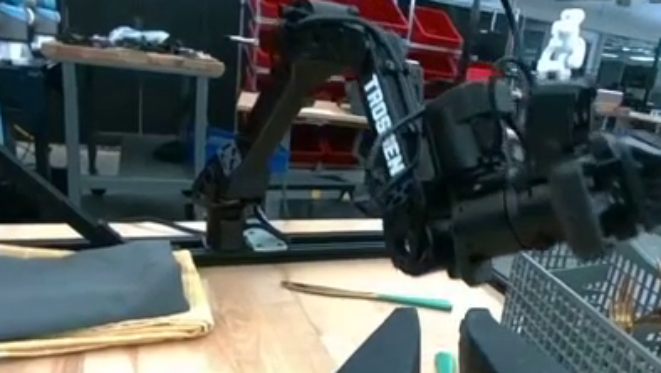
Query: Tell me the distance between the camera and pixel 64,44.
1) 2.60 m
2) 5.52 m
3) 1.22 m
4) 0.58 m
Result: 1) 2.60 m
Query: Of pixel 304,5 and pixel 114,160, which sits deeper in the scene?
1) pixel 304,5
2) pixel 114,160
Result: 2) pixel 114,160
Query: Quick check: how far is pixel 150,333 from pixel 64,44?
1) 5.16 m
2) 2.39 m
Result: 2) 2.39 m
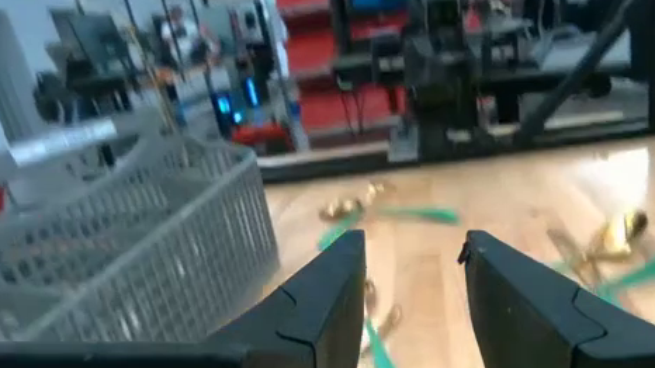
Query: Tell me the distance between the camera and pixel 291,233.
1) 0.32 m
2) 1.14 m
3) 0.61 m
4) 2.14 m
Result: 3) 0.61 m
Query: Of pixel 378,350 and pixel 621,20, which sits deeper in the scene?
1) pixel 378,350
2) pixel 621,20
Result: 2) pixel 621,20
Query: Quick check: how far is pixel 621,20 from pixel 378,350?
1) 1.31 m
2) 0.63 m
Result: 2) 0.63 m
